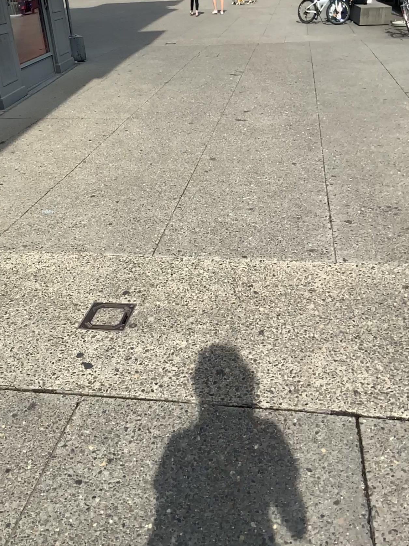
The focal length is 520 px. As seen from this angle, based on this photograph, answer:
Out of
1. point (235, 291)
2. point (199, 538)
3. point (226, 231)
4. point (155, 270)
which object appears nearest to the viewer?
point (199, 538)

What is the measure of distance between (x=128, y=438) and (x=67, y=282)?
1331mm

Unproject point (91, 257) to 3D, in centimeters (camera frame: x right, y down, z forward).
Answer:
(-72, -10, 331)

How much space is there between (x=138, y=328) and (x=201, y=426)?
2.53 ft

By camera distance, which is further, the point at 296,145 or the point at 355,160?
the point at 296,145

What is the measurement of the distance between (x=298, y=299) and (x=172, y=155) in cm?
253

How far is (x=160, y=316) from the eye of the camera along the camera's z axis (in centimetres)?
274

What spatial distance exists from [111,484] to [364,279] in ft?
5.83

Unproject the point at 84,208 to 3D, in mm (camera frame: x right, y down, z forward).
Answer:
(-915, -490, 3953)

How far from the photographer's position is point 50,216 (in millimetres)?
3871

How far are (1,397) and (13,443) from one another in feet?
0.96

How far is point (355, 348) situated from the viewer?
2410 mm

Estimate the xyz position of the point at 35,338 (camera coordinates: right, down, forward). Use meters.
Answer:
(-0.84, 0.32, 2.61)

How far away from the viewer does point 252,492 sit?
176cm

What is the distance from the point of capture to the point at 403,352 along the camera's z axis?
92.4 inches

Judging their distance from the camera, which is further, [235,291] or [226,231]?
[226,231]

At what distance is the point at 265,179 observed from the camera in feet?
13.9

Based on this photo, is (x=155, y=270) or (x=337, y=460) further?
(x=155, y=270)

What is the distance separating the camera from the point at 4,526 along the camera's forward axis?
1.71 metres

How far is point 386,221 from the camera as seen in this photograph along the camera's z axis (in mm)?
3510

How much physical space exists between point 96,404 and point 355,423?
1032 mm

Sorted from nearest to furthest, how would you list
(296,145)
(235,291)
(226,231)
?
(235,291) → (226,231) → (296,145)

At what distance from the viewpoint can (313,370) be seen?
7.53 feet
